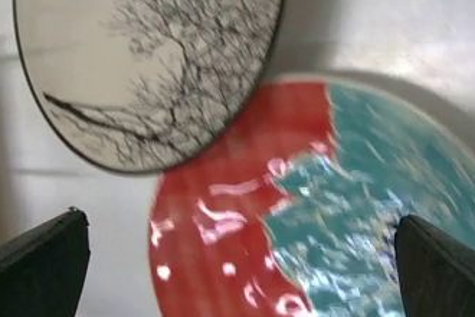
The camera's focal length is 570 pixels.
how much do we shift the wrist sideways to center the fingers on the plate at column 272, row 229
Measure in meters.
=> Roughly 0.011 meters right.
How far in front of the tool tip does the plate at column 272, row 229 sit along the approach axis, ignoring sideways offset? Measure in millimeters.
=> About 89 millimeters.
